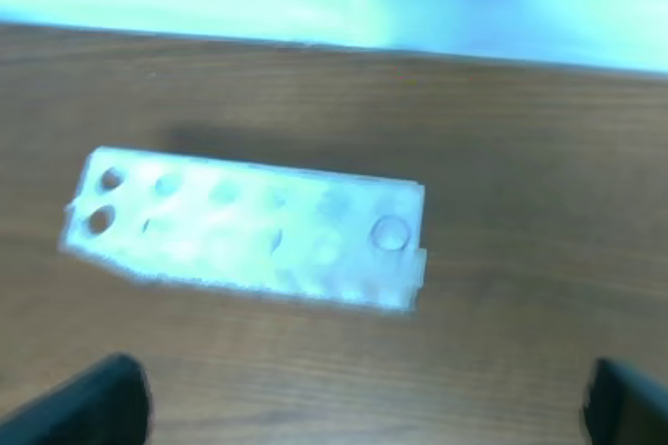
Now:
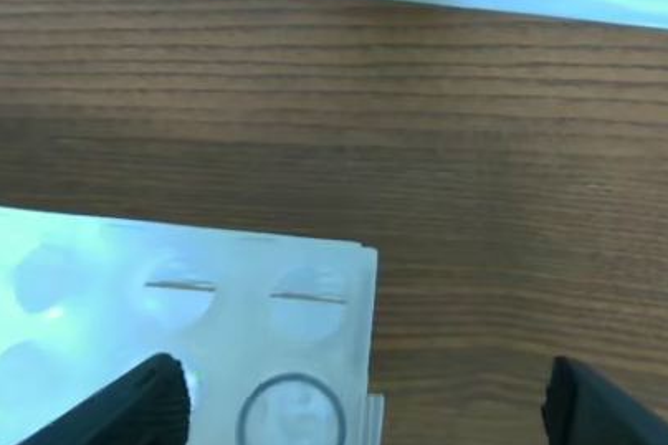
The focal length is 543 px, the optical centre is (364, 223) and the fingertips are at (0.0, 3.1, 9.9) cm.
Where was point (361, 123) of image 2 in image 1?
[417, 132]
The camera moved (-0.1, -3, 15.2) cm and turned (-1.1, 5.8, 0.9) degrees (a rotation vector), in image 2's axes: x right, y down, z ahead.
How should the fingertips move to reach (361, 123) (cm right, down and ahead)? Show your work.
Match in image 1: (417, 132)
Lens distortion: small
With the camera's turn undone = (417, 132) rotated by (1.1, -5.8, -0.9) degrees = (360, 121)
Disparity in y = 121 - 123 = -2 px, too small to triangulate
Depth by eye ≈ 24.4 cm
Right of the camera = (x - centre x) * depth / focal length = (361 - 364) * 24.4 / 543 = -0.1 cm
Down from the camera = (y - centre y) * depth / focal length = (123 - 223) * 24.4 / 543 = -4.5 cm
From the fingertips = (right, down, depth) - fingertips = (-0.1, -4.5, 24.4) - (0.0, 3.1, 9.9) = (-0.1, -7.6, 14.5) cm
Between the fingers? no
